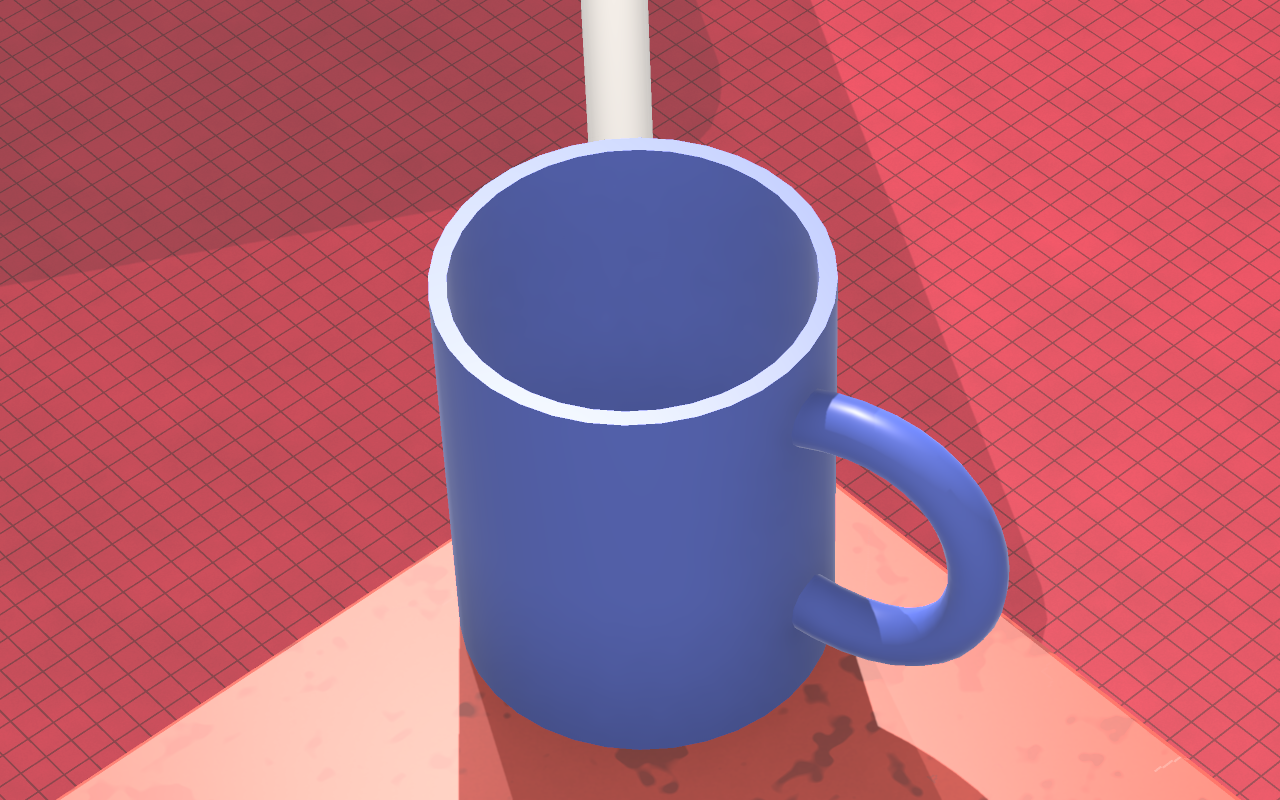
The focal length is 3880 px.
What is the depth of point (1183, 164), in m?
1.889
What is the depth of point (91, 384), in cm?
180.8
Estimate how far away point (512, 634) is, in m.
0.653
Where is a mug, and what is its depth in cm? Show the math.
Location: (678, 508)
Edge pixels: (586, 143), (773, 708)
Size in the image = √((773 − 586)² + (708 − 143)²) = 595 px
Actual size ≈ 10.2 cm
Depth = focal length × actual size ÷ size in the image = 3880 × 10.2 ÷ 595 = 66.5 cm
